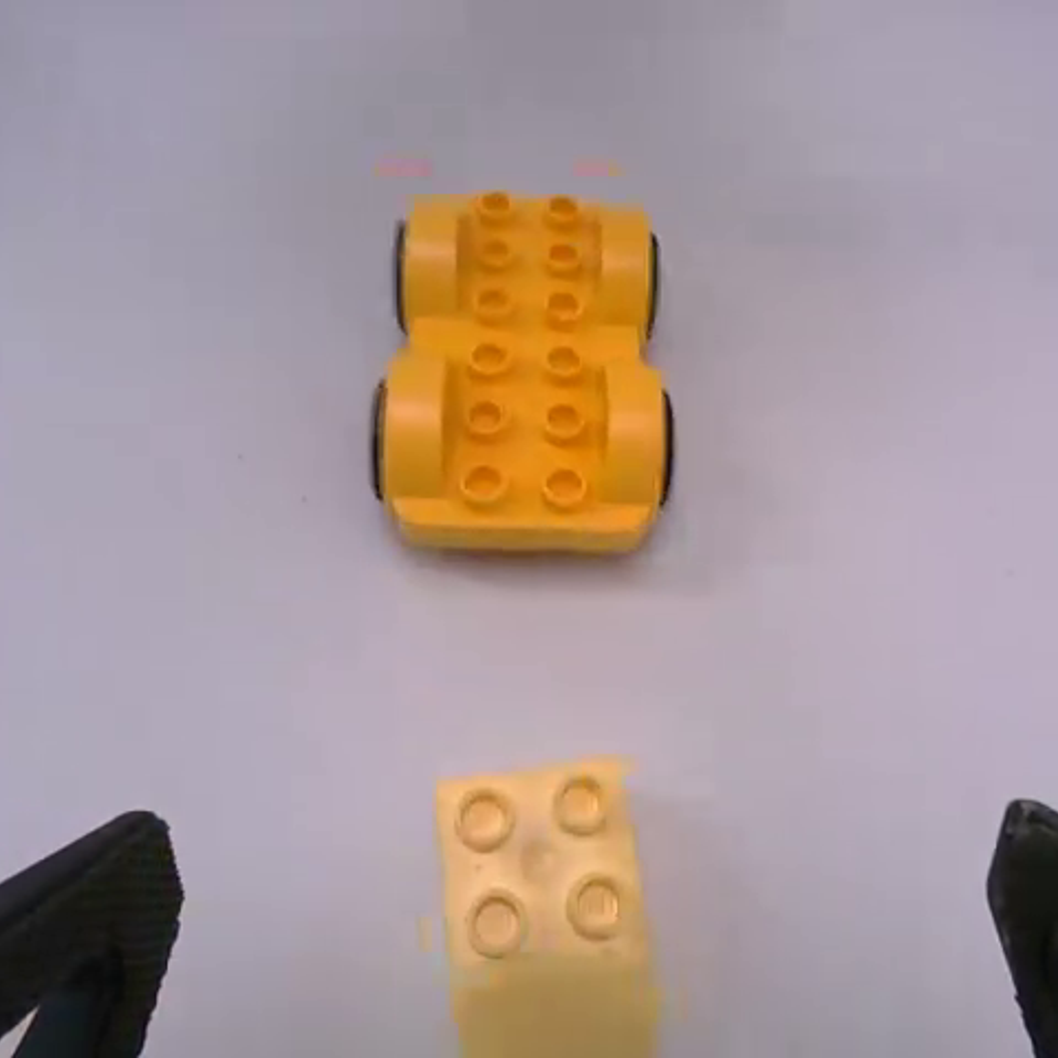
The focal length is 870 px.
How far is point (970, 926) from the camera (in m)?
0.16
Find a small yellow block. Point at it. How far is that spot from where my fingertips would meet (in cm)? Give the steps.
Where the fingertips would meet: at (582, 856), depth: about 9.5 cm
Small yellow block: at (547, 884), depth: about 13.7 cm
Ahead = object depth - fingertip depth = 13.7 - 9.5 = 4.2 cm
Right of the fingertips: about -0.5 cm
Down from the fingertips: about 2.0 cm
Straight-line distance = sqrt(ahead^2 + right^2 + down^2) = sqrt(4.2^2 + (-0.5)^2 + 2.0^2) = 4.7 cm
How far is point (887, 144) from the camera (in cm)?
26.8
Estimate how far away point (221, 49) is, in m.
0.27
